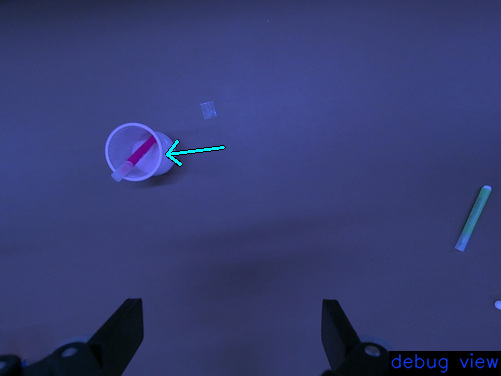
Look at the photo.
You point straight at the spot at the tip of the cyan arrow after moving 133 millimeters to the left and 93 millimeters up.
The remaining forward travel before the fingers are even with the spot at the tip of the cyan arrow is 349 millimeters.
